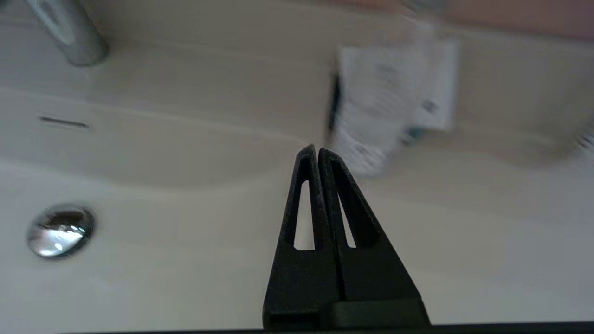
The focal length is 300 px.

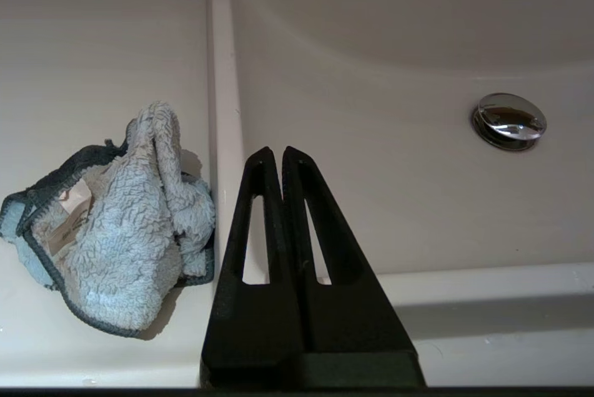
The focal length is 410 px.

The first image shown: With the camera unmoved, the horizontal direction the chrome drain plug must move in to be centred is right.
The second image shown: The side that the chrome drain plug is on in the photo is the right.
